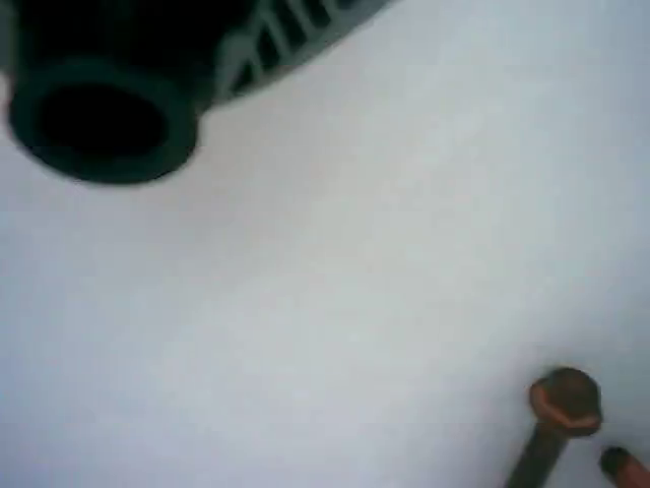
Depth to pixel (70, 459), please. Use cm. Around 20.8 centimeters
